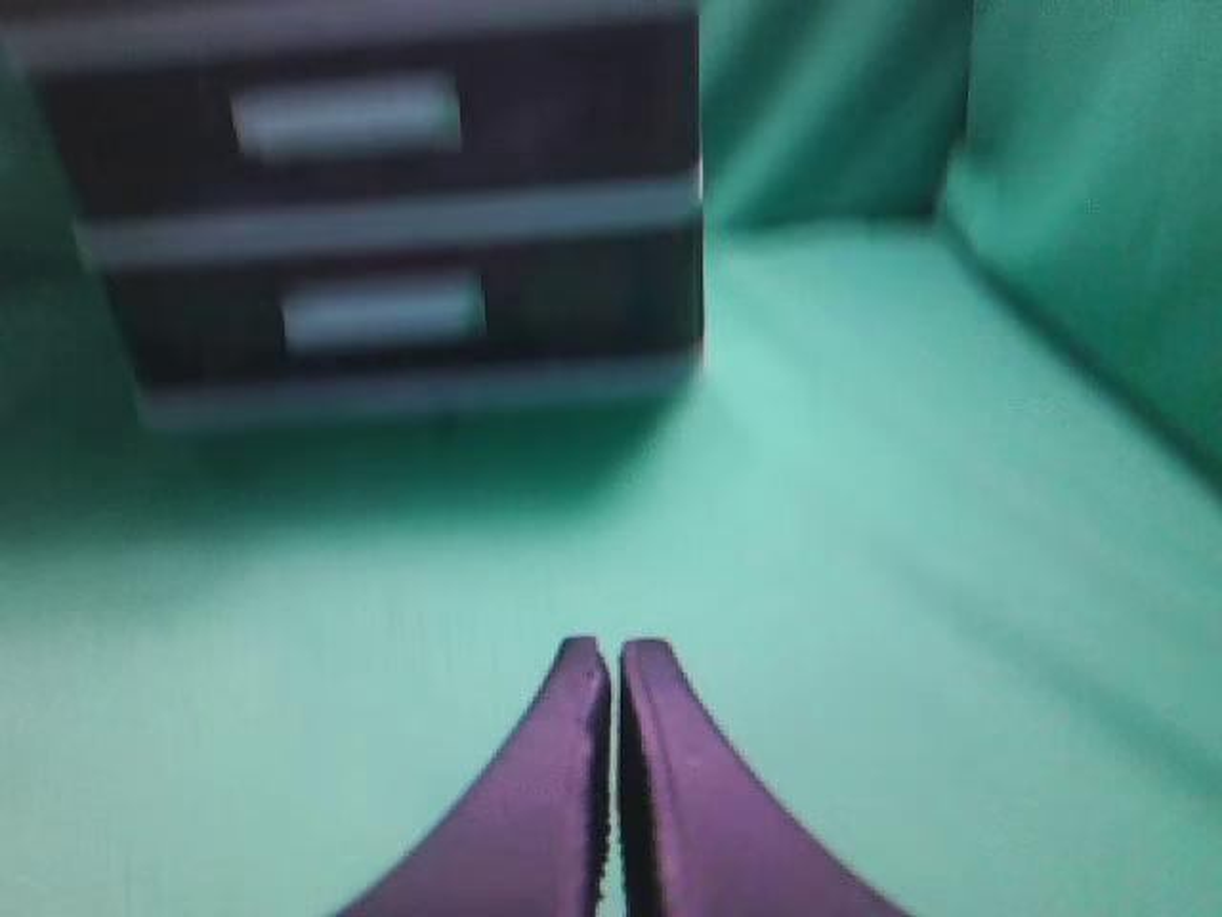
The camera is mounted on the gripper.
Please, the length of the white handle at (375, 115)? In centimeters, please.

approx. 11.3 cm

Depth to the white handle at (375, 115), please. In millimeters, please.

approx. 450 mm

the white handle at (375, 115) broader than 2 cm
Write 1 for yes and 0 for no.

1

